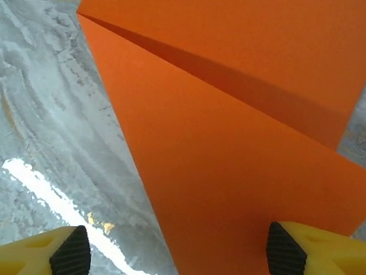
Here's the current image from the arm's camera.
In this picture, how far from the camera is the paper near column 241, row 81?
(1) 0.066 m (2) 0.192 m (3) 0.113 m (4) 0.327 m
3
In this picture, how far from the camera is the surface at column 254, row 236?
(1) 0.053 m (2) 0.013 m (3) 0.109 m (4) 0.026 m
3
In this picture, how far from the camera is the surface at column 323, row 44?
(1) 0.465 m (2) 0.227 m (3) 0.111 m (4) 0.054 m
3
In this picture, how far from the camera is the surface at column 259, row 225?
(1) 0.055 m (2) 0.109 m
2
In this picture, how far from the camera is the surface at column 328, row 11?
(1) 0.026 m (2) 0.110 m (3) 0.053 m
2
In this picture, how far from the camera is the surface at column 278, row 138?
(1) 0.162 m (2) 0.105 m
2
